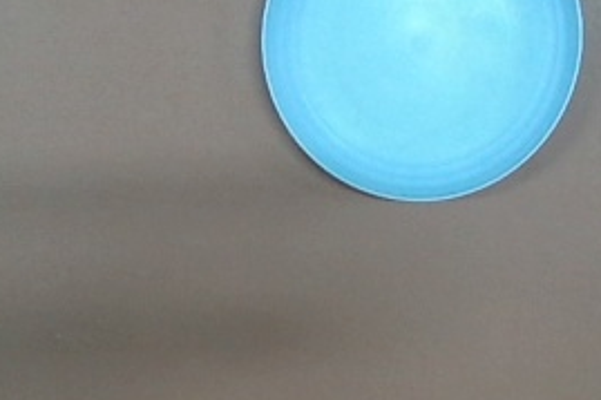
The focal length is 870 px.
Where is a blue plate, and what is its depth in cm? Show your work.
Position in the image: (423, 30)
Edge pixels: (264, 37), (582, 37)
Span in the image = 582 - 264 = 318 px
Physical span: about 20.0 cm
Depth = focal length * physical span / span in the image = 870 * 20.0 / 318 = 54.7 cm
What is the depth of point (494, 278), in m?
0.587
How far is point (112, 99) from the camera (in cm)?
57.6
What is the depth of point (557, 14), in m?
0.543
